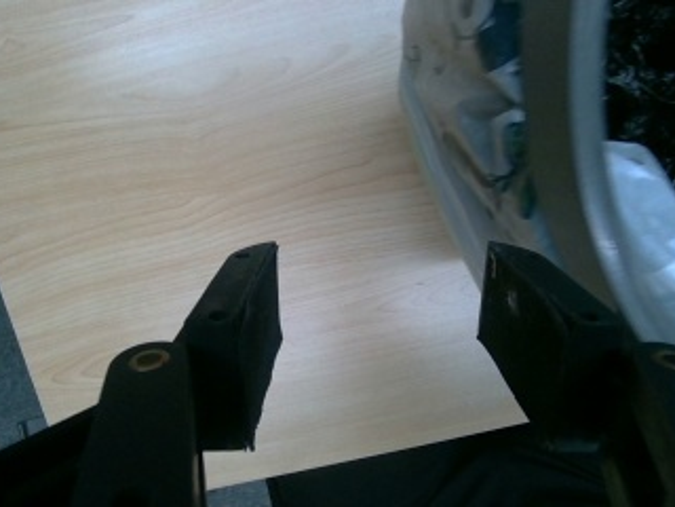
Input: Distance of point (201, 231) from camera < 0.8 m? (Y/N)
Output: Y
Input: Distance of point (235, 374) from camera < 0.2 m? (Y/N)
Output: Y
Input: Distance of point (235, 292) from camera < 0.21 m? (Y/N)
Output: Y
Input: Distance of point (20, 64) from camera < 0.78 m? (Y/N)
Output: Y
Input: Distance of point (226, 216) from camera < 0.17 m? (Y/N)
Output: N
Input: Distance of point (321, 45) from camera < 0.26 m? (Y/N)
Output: N
